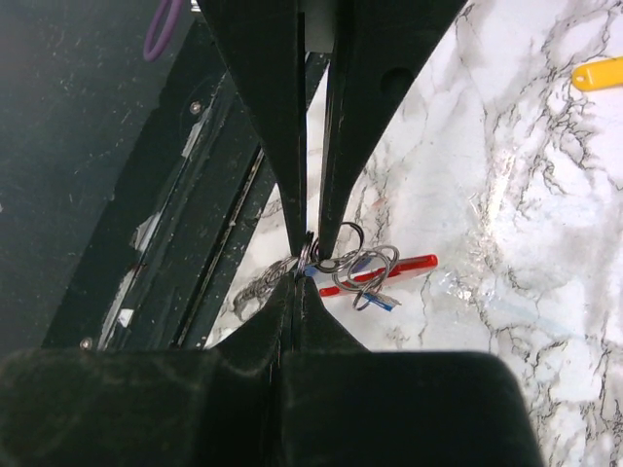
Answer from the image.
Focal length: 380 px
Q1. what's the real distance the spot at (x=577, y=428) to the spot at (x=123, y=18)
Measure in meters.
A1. Looks like 0.556 m.

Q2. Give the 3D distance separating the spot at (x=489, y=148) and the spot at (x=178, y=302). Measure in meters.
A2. It comes to 0.288 m.

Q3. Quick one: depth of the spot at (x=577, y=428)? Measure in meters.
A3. The depth is 0.247 m.

